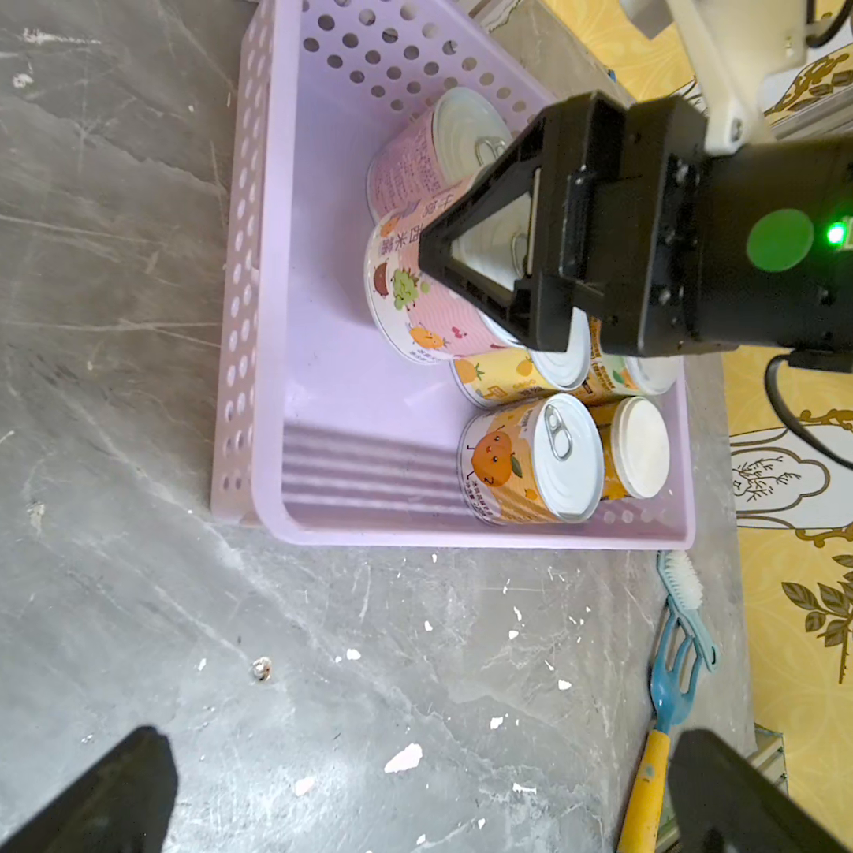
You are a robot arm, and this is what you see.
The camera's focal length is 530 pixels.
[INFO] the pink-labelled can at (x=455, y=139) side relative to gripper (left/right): Right.
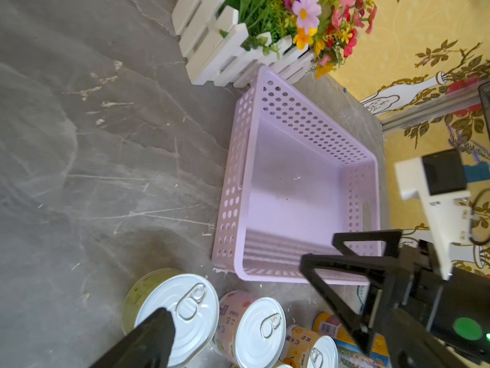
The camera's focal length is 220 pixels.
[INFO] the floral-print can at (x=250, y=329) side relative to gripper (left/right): Left.
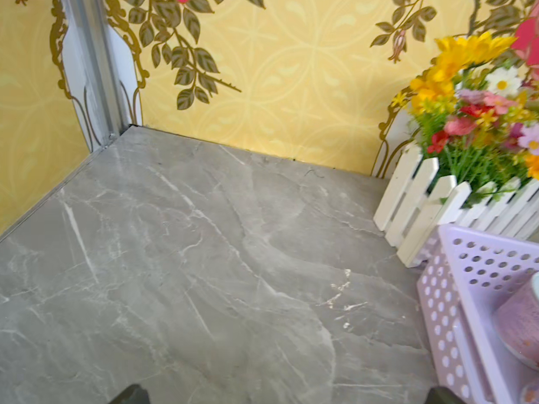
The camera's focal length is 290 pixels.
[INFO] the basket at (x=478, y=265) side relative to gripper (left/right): Right.
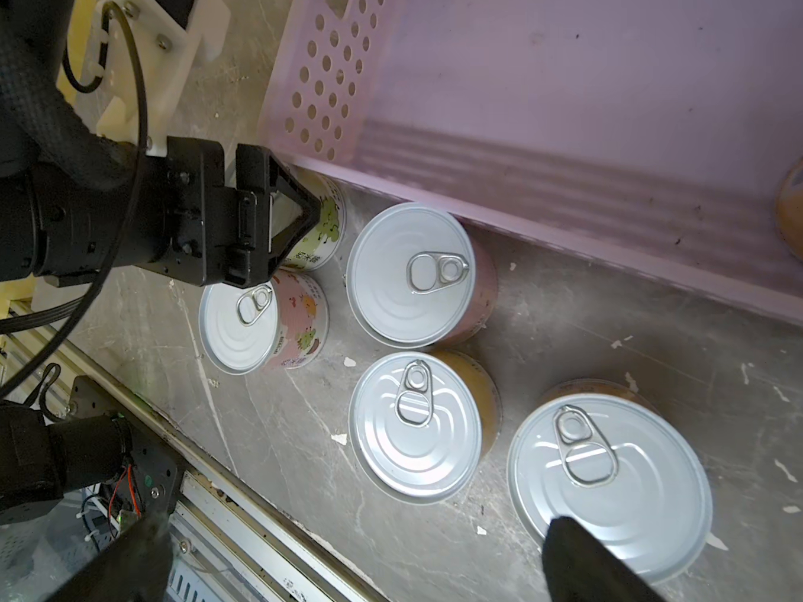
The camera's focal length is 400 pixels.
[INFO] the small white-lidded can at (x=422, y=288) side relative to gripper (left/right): Right.
